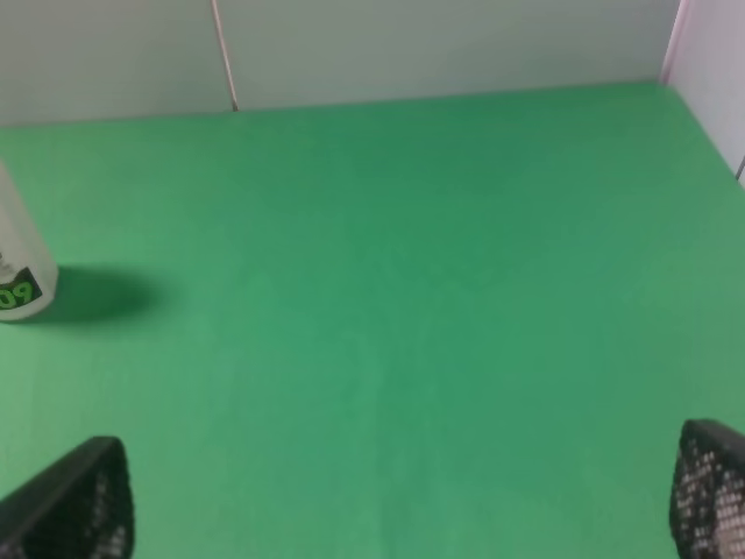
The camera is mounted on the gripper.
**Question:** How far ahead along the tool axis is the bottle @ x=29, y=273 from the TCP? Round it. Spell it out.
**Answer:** thirty-three centimetres

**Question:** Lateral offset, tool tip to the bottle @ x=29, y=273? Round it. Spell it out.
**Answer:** left twenty-three centimetres

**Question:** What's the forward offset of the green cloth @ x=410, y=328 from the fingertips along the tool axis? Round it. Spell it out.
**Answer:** thirty-three centimetres

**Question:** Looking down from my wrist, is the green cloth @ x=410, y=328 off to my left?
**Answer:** no

